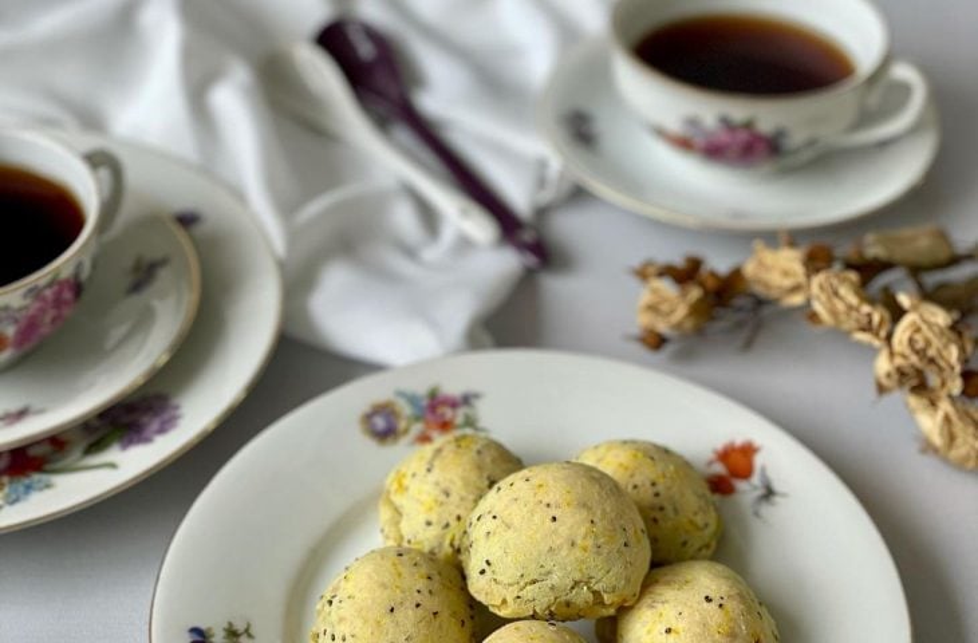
How wide is the cheese bread ball at (555, 544), for grasping purposes (centimeters)?
Answer:
Something like 4.8 cm.
Compute the depth of the cheese bread ball at (555, 544) in camera coordinates. (Unit: centimeters)
Answer:
Estimated at 48.9 cm.
How long do you think the white saucer at (700, 184) is (centimeters)?
Answer:
I'd guess 12.6 cm.
